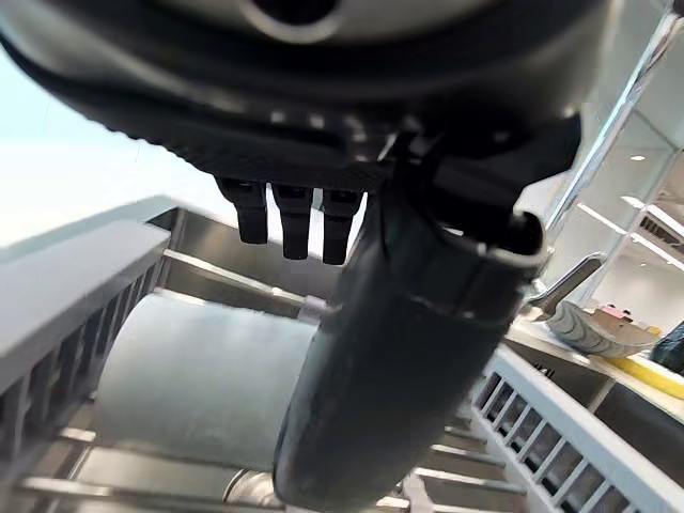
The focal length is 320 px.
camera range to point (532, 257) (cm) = 5
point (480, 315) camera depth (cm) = 5
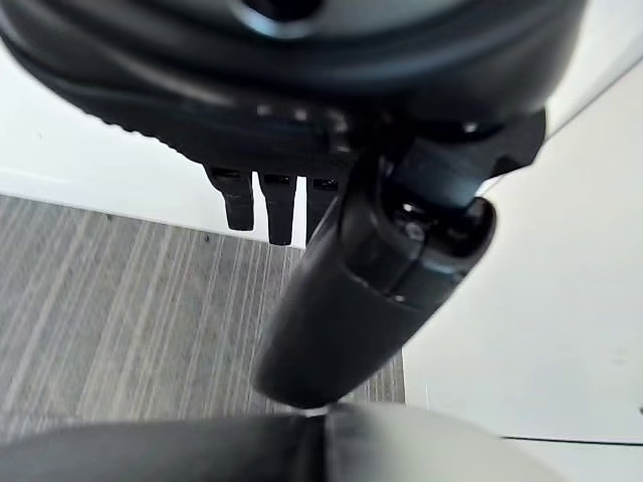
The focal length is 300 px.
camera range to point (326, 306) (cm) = 7
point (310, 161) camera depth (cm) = 7
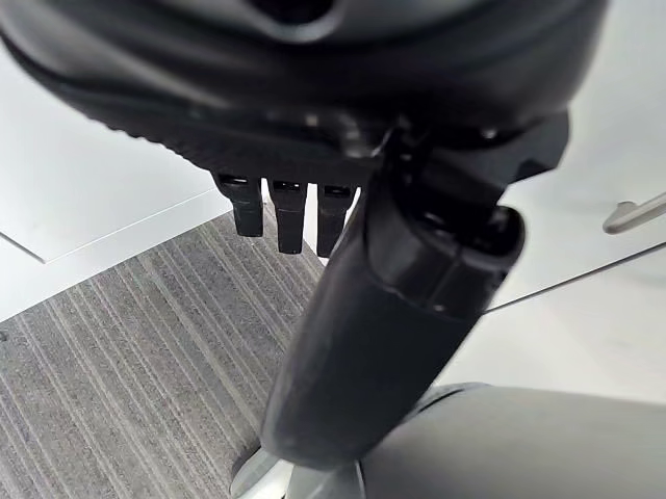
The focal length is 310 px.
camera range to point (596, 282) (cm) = 22
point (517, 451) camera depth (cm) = 7
